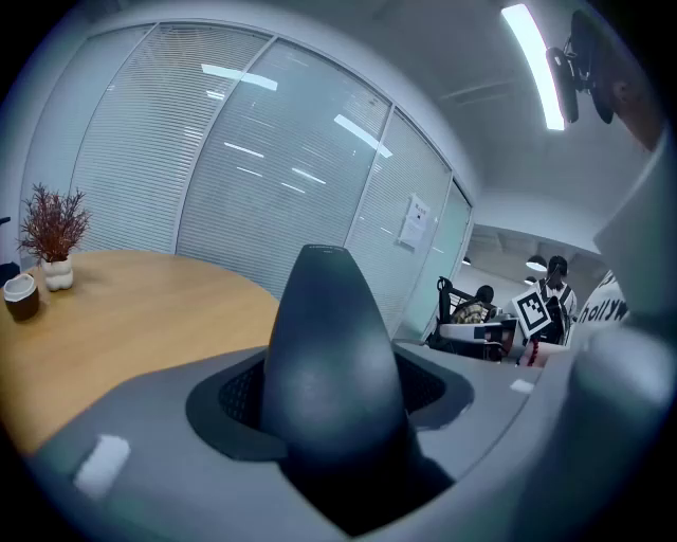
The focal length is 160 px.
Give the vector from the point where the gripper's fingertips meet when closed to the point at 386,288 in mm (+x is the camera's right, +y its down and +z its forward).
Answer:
(476, 134, 1458)

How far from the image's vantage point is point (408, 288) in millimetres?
1752

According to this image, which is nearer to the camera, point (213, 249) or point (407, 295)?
point (213, 249)

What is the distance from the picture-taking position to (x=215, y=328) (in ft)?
1.121

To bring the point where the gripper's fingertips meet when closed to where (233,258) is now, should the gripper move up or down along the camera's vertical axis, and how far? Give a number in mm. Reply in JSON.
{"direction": "up", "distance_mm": 122}

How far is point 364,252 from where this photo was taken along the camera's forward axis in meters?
1.299

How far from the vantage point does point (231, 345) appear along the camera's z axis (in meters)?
0.319

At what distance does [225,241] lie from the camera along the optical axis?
2.716ft

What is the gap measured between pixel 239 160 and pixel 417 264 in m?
1.830

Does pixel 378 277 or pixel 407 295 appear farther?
pixel 407 295

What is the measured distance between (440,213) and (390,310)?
1285 millimetres

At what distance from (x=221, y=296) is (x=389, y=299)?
1.518m

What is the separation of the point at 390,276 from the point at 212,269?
1.437m

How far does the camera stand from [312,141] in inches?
33.46

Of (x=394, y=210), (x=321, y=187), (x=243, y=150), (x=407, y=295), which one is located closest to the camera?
(x=243, y=150)

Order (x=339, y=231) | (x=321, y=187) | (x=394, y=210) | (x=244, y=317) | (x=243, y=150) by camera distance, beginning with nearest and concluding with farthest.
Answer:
(x=244, y=317) → (x=243, y=150) → (x=321, y=187) → (x=339, y=231) → (x=394, y=210)

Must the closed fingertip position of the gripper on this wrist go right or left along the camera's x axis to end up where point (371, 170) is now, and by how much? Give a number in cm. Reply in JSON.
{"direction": "right", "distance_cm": 24.5}

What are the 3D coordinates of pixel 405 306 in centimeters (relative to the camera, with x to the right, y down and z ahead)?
(81.8, 44.7, 184.2)

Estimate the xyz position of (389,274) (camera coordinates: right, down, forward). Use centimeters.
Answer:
(50.2, 4.7, 152.8)

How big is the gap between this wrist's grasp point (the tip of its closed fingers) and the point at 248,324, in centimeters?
42.3

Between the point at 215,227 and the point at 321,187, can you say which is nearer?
the point at 215,227

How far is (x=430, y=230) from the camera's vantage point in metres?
1.628

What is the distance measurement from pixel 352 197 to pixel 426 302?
1.802 metres

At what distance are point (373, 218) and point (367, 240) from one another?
0.188 metres

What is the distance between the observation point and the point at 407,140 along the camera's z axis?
114.6 centimetres

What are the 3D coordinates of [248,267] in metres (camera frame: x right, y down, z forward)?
(-0.577, -0.017, 0.936)

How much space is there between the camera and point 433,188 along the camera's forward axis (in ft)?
4.792
